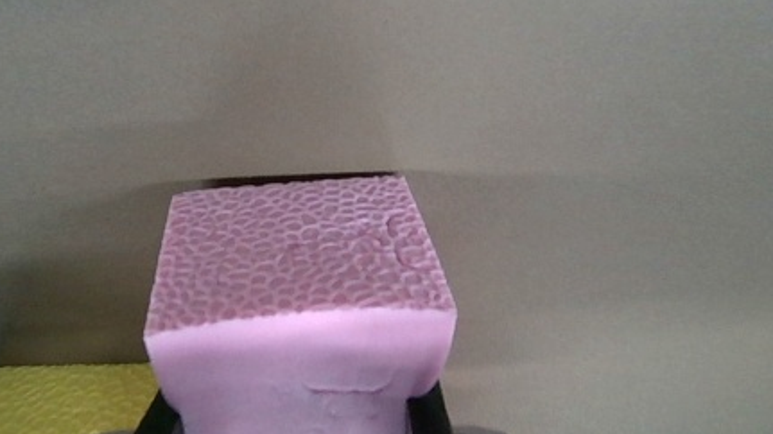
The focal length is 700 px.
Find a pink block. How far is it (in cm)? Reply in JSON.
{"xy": [302, 311], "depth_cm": 12.5}
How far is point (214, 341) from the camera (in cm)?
12.3
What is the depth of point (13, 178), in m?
0.186
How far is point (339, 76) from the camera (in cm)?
17.5
